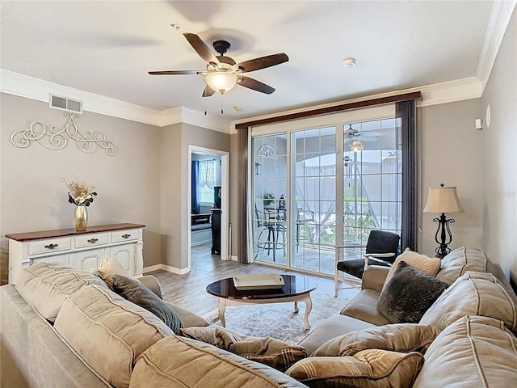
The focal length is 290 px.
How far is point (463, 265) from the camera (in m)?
1.981
